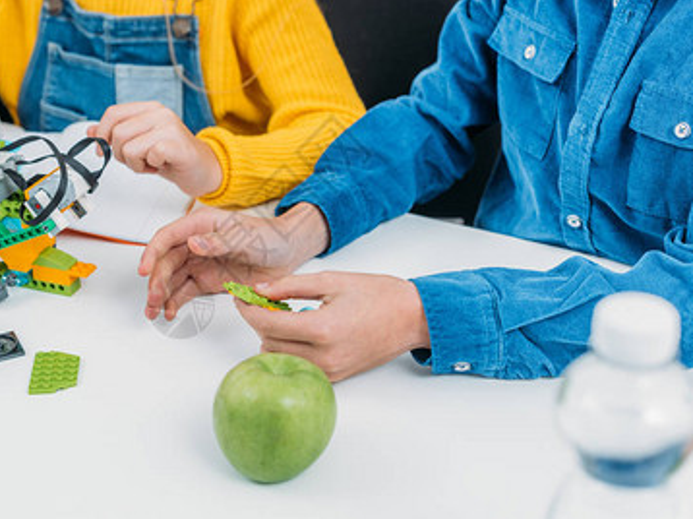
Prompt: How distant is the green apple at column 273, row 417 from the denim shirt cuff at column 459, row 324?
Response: Approximately 18.5 centimeters

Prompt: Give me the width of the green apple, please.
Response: Approximately 7.4 centimeters

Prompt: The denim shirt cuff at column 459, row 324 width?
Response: Approximately 7.2 centimeters

